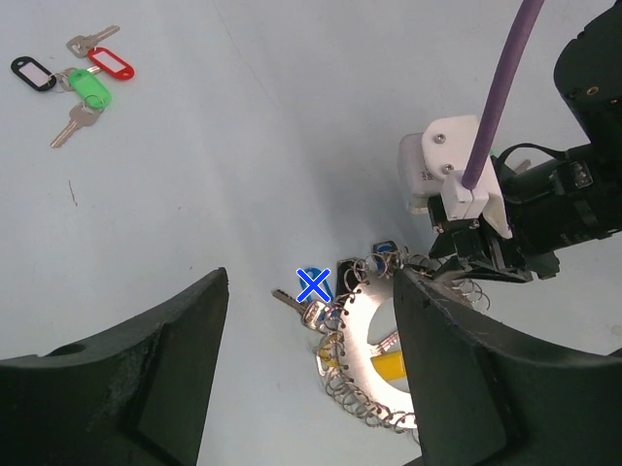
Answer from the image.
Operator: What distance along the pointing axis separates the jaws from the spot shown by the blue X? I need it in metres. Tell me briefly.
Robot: Close to 0.099 metres.
